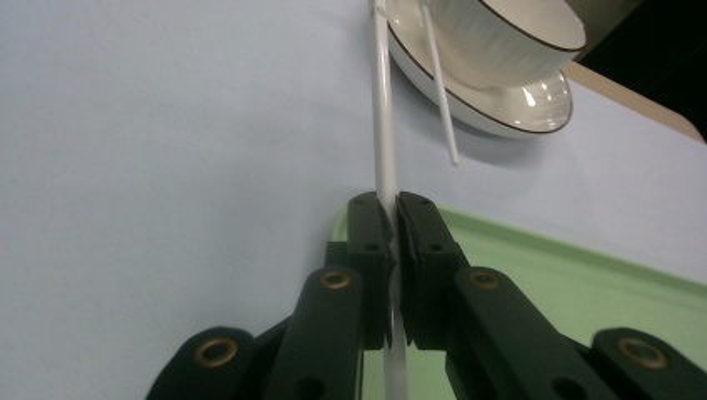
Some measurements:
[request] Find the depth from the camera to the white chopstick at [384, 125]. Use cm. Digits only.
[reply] 11.5
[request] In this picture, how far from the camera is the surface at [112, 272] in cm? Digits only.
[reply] 13.5
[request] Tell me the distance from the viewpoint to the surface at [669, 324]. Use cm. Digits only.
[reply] 24.6
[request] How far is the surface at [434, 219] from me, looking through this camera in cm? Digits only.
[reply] 8.8
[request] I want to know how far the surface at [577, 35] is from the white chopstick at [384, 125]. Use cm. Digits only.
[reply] 23.0
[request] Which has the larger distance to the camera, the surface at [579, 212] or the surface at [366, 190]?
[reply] surface at [579, 212]
